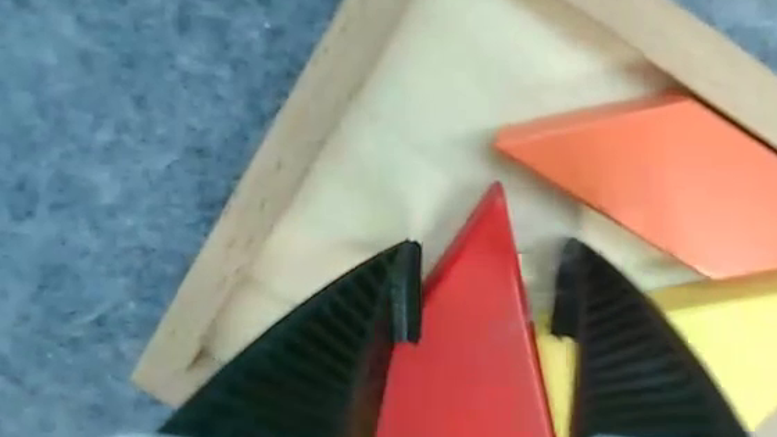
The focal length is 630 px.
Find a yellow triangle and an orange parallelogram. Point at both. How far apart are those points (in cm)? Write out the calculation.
Yellow triangle: pixel (736, 325), depth ~ 13.0 cm
Orange parallelogram: pixel (680, 186), depth ~ 12.3 cm
Offset in the image plane ~ 3.2 cm
Depth offset = 13.0 - 12.3 = 0.7 cm
Distance = sqrt(offset in the image plane**2 + depth offset**2) = sqrt(3.2**2 + 0.7**2) = 3.3 cm
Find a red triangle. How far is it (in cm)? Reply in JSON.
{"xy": [465, 366], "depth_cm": 13.4}
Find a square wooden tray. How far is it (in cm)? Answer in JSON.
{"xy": [317, 133], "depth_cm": 12.7}
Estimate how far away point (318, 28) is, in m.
0.124
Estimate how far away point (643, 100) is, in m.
0.123
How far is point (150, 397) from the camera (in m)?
0.152
